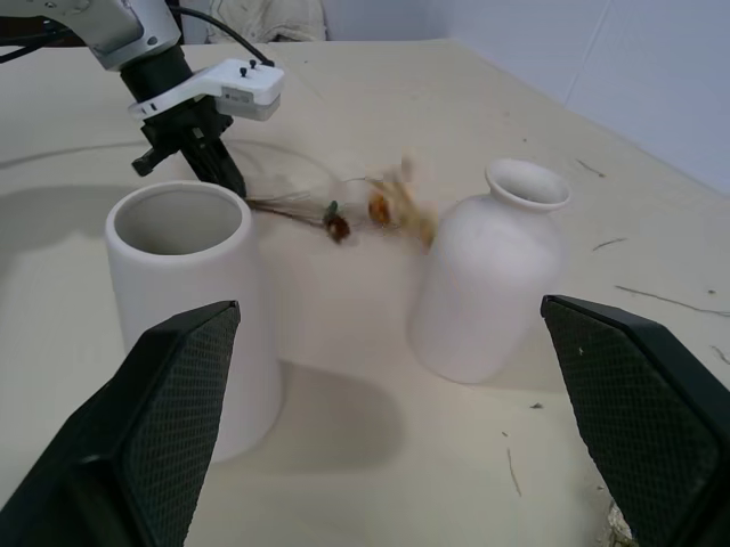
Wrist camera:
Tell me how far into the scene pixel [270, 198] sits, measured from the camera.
440 mm
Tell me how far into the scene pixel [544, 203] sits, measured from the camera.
254 mm
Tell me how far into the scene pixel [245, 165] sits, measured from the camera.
476 mm
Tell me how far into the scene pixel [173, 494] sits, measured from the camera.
67 mm
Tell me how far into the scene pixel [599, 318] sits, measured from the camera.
81 mm
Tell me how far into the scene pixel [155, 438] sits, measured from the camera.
62 mm
